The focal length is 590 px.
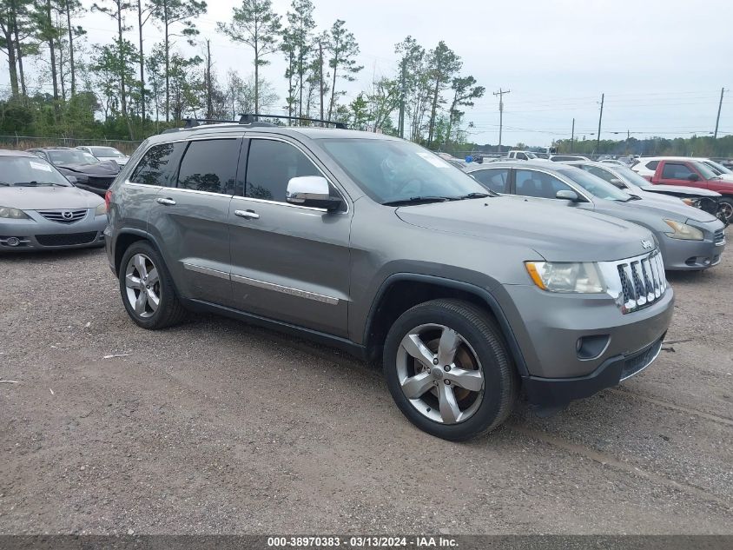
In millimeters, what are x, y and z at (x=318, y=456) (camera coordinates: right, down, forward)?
(-269, 1012, 3264)

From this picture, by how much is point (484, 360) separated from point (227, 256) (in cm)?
225

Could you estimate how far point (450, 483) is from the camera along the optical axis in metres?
3.02

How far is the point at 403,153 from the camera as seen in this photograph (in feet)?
15.0

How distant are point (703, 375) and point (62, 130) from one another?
48383mm

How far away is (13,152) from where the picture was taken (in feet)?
32.8

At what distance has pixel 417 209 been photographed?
3.72 meters

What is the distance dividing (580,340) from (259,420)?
197 cm

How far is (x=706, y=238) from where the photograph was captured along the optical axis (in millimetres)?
7997

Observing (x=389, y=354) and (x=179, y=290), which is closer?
(x=389, y=354)

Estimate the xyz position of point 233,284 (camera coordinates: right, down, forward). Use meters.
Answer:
(-1.02, 0.07, 4.46)

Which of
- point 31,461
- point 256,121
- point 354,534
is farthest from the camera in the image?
point 256,121

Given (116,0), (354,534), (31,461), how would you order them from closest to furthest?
(354,534) → (31,461) → (116,0)

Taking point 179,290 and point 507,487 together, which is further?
point 179,290

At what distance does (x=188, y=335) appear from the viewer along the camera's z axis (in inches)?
207

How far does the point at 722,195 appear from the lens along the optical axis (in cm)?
1468

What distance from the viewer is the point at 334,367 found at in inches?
180

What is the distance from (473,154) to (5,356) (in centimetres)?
5302

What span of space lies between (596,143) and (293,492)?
266 ft

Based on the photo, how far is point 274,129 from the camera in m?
4.47

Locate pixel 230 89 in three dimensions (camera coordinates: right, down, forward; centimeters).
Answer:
(-1269, -1735, 5467)

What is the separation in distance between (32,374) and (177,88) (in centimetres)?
5089
